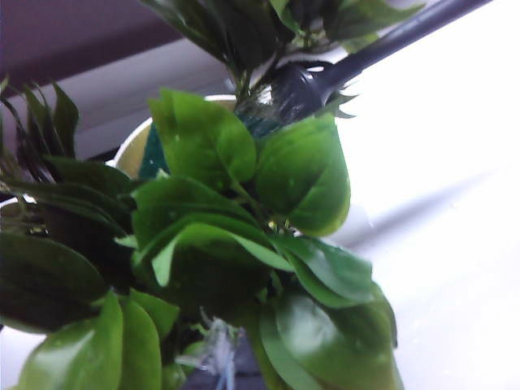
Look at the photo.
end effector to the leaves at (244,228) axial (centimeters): 5.2
